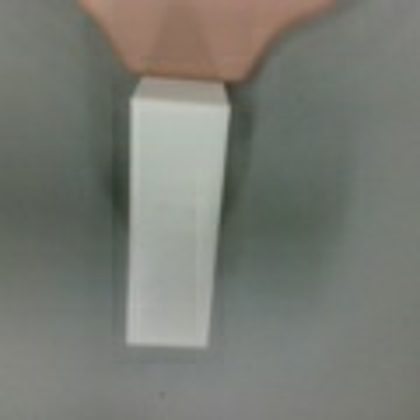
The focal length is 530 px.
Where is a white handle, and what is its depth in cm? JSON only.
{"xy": [173, 215], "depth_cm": 11.2}
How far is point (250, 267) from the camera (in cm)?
16.5
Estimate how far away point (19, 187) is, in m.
0.152
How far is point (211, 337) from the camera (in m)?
0.173
